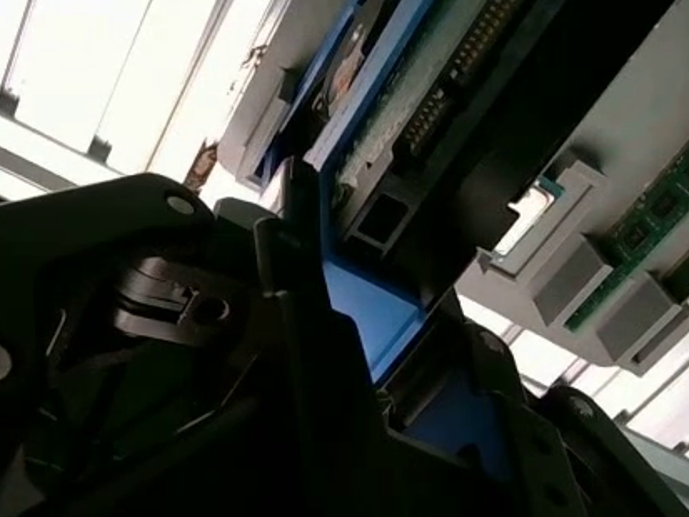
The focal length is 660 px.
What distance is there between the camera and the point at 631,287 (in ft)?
0.948

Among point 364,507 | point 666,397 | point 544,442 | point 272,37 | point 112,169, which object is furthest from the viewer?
point 666,397

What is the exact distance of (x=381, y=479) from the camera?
75mm

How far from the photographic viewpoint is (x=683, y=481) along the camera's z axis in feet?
1.180

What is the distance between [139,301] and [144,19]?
0.561 ft

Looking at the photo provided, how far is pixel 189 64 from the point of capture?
0.250 metres

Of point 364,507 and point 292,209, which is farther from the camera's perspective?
point 292,209

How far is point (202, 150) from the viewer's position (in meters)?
0.268

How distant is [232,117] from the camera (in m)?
0.253

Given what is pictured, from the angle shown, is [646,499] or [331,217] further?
[331,217]

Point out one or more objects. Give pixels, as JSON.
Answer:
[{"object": "disk", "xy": [477, 24]}]

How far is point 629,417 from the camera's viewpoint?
0.338m

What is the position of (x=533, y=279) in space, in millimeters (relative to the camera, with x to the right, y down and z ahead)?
(79, 9, 283)

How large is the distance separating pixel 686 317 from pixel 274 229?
0.706 feet

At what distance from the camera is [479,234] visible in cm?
13.4

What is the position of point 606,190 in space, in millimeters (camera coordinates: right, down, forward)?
(103, -27, 269)

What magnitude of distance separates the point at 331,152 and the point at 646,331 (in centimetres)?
18.0

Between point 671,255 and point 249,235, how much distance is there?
0.223 metres
